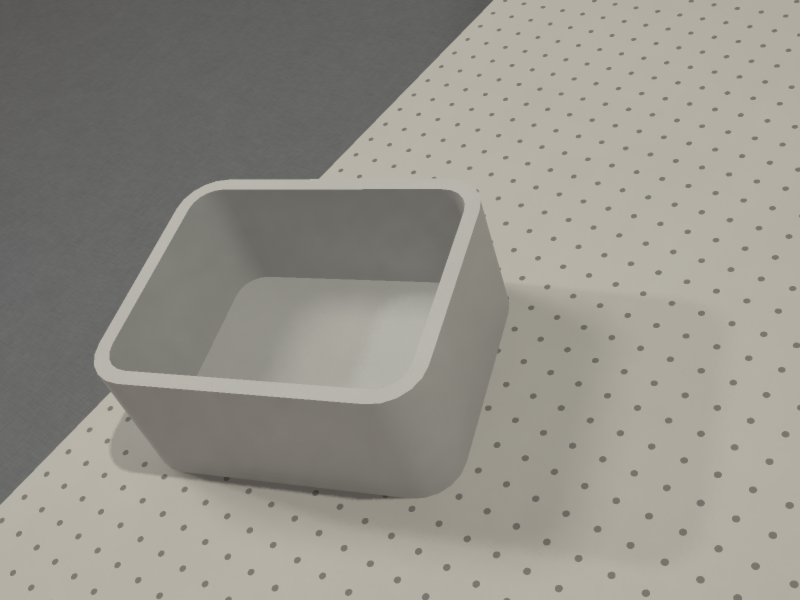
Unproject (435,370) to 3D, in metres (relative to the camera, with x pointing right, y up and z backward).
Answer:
(0.009, -0.017, -0.261)

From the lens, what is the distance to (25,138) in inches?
74.13

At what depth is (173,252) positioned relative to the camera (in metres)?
0.317

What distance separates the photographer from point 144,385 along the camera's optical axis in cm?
27.7

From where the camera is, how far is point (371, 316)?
0.329 metres

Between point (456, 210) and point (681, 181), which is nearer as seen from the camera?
point (456, 210)

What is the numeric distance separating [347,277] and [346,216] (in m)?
0.029

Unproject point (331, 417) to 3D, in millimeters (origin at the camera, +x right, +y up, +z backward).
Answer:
(-17, -29, -263)

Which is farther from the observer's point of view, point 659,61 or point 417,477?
point 659,61

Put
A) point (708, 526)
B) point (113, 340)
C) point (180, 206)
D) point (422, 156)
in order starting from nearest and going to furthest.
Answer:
point (708, 526) < point (113, 340) < point (180, 206) < point (422, 156)

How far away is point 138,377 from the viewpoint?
280 millimetres

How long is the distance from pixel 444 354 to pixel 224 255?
0.106 m

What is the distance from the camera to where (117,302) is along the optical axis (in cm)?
151.2

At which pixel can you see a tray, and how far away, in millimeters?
[314, 322], 334 millimeters

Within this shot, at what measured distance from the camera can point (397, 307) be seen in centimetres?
32.9

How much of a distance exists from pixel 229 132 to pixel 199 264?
143.7 cm

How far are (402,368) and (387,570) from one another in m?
0.064

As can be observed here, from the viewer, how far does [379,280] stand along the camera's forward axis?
339 mm
